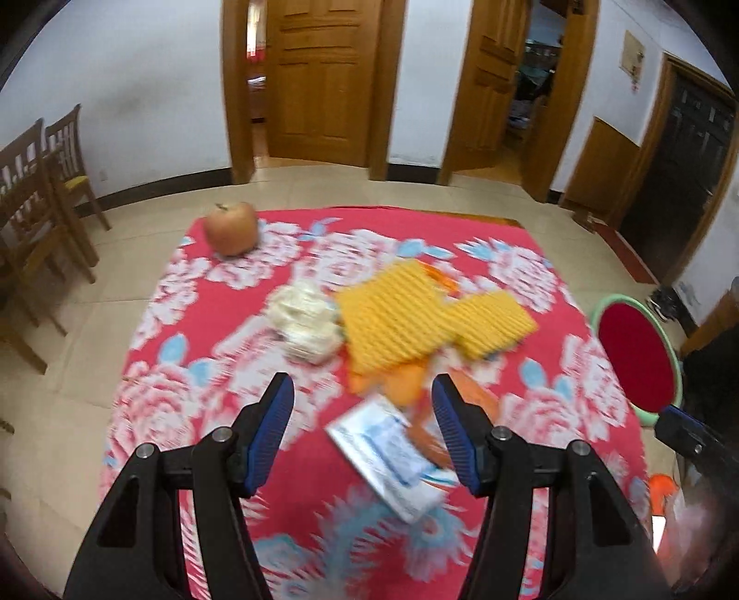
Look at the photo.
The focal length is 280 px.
Input: closer to camera: the tabletop @ (531, 416) or the surface at (365, 66)?
Output: the tabletop @ (531, 416)
Input: Between the surface at (211, 236) and the surface at (319, 432), which is nearer the lens?
Output: the surface at (319, 432)
Input: Measure the surface at (365, 66) to the tabletop @ (531, 416), straight line. (Unit: centimeters)
Output: 187.7cm
